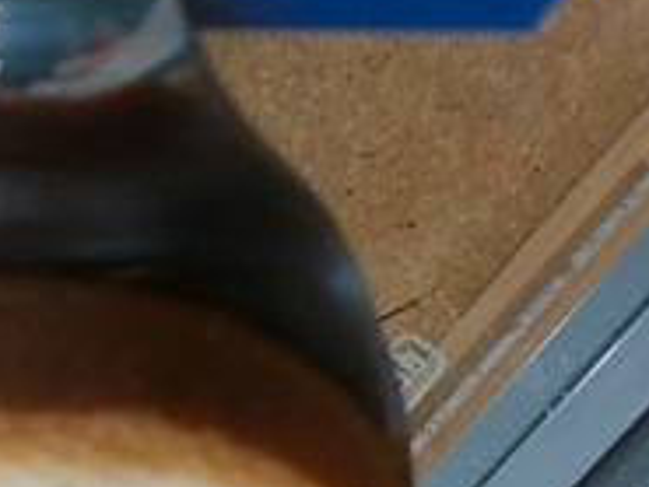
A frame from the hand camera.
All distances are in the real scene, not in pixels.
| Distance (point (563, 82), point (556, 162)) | 0.020 metres. |
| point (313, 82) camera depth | 0.247 metres. |
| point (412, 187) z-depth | 0.259 metres. |
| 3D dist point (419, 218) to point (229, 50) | 0.062 metres. |
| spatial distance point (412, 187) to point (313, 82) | 0.036 metres. |
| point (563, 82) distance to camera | 0.252 metres. |
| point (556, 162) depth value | 0.260 metres. |
